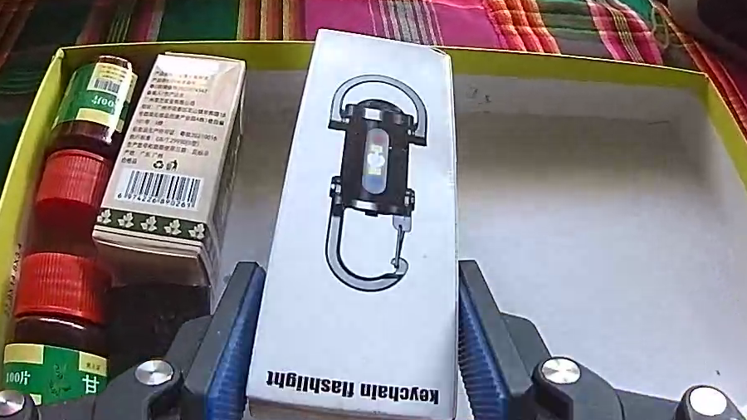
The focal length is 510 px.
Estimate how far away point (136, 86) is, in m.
0.157
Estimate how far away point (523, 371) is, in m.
0.078
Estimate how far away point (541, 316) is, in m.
0.155
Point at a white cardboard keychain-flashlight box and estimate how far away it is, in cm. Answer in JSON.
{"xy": [359, 309], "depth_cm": 9.9}
